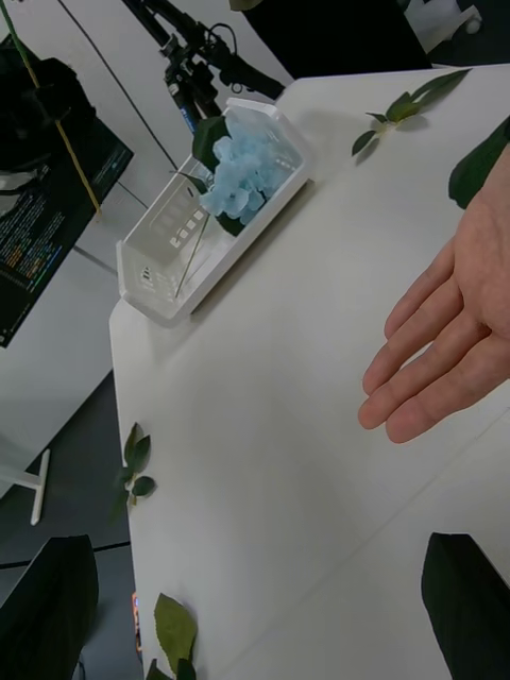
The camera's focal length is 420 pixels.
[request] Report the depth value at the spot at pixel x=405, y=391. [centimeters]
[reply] approx. 21.3 centimeters
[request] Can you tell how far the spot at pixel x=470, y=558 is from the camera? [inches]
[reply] approx. 3.5 inches
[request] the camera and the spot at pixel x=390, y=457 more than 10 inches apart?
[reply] yes
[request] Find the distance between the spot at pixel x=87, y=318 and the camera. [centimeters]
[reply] approx. 259.9 centimeters
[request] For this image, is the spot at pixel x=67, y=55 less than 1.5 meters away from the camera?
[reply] no
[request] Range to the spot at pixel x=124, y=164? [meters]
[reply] approx. 2.037 meters
